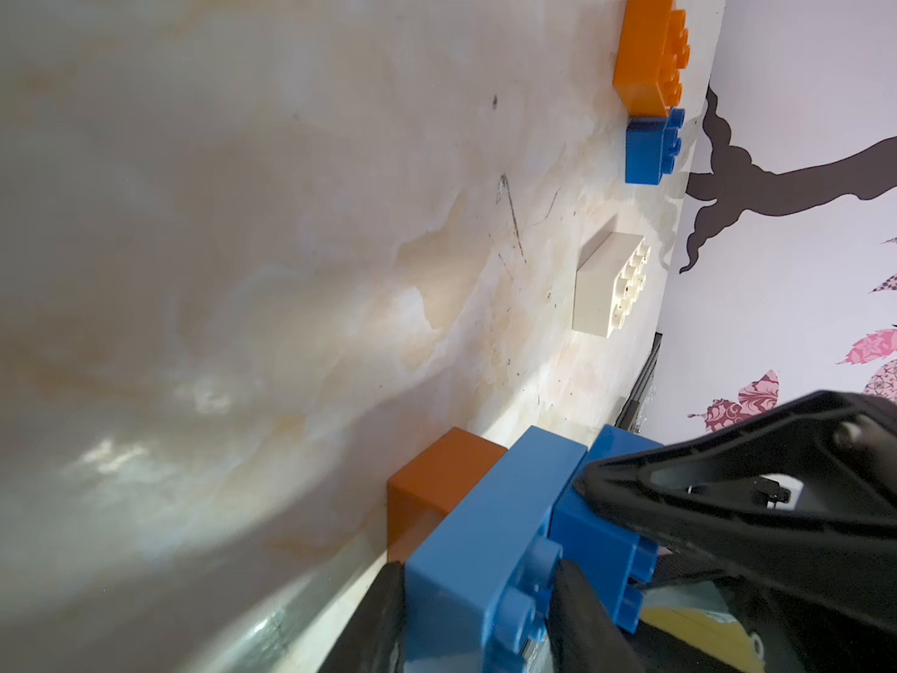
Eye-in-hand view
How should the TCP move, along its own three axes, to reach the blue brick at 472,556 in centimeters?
Left: 0.0 cm, up: 1.8 cm, back: 0.6 cm

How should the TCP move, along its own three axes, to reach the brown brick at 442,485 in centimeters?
Left: 0.8 cm, up: 1.6 cm, forward: 1.4 cm

